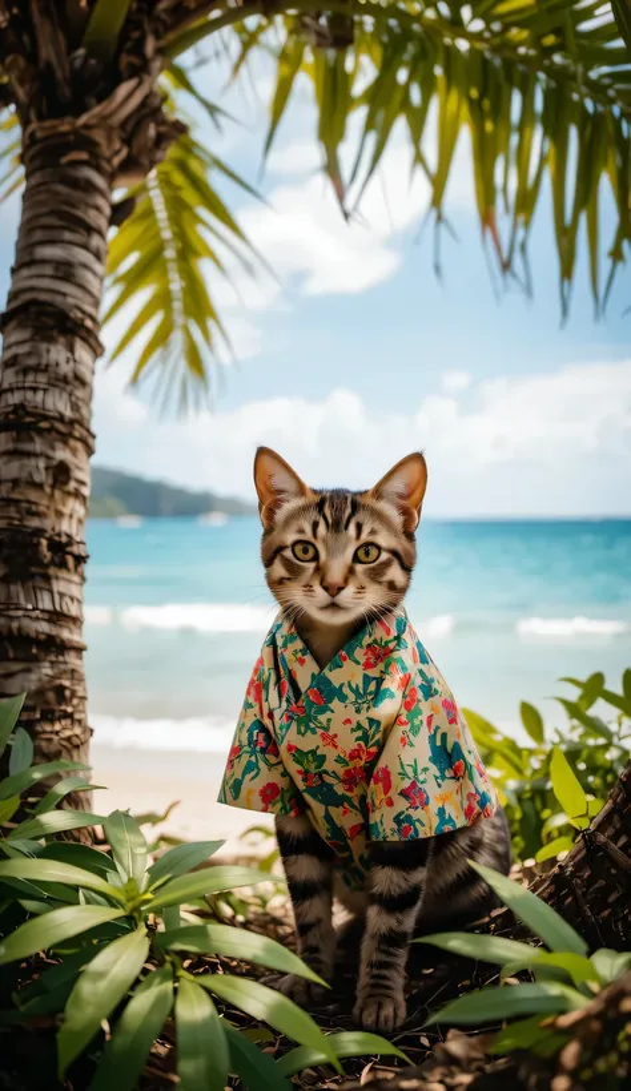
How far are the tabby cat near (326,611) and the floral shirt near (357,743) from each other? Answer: My estimate is 3.2 inches.
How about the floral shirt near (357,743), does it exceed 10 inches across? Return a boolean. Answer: false
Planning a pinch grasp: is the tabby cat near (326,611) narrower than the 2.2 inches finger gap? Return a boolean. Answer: false
